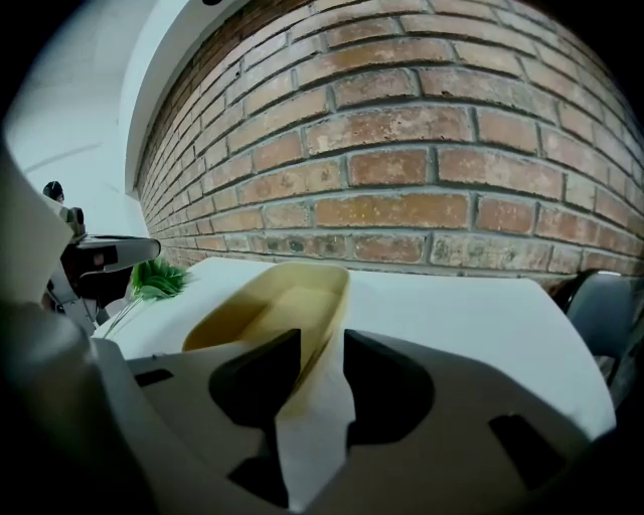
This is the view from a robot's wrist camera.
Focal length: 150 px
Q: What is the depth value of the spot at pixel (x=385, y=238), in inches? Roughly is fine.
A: About 8 inches from the camera.
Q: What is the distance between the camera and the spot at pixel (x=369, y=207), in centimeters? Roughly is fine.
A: About 21 centimeters from the camera.
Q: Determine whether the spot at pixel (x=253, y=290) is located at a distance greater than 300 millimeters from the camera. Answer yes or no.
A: No.
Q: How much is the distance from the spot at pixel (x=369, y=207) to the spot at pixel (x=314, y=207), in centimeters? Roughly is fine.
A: My estimate is 9 centimeters.
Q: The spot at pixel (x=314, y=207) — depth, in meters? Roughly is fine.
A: The depth is 0.24 meters.
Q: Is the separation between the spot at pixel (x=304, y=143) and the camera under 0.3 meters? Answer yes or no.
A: Yes.
